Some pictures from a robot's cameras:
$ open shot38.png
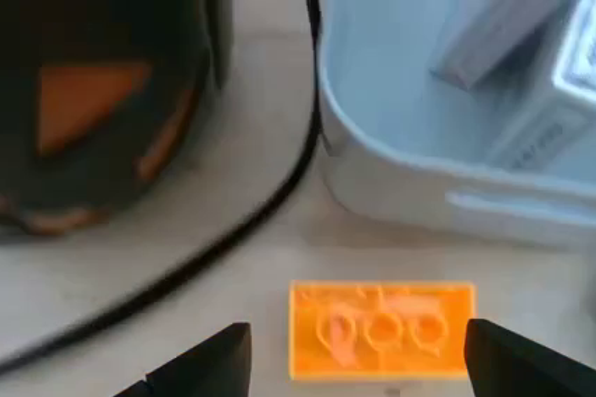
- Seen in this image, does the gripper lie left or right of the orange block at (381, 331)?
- left
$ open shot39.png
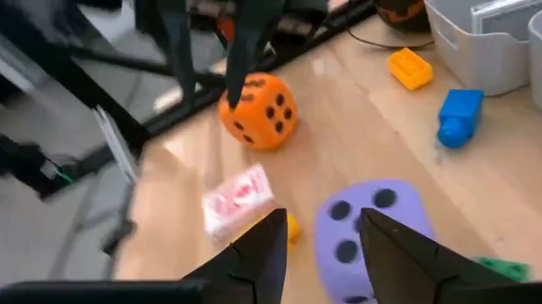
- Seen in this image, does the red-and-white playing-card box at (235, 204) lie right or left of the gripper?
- left
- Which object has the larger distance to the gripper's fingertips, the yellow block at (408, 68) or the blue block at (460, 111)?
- the yellow block
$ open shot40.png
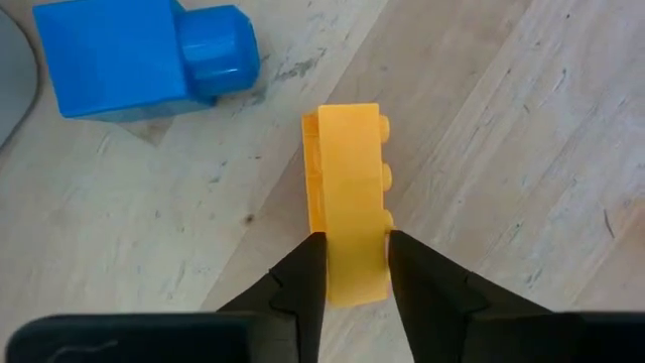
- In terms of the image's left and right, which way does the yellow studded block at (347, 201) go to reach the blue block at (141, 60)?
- left
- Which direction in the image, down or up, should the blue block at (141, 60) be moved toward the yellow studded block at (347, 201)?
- down
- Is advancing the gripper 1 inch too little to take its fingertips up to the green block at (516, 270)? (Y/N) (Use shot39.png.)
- Y
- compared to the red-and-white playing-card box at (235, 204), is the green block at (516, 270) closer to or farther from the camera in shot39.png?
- closer
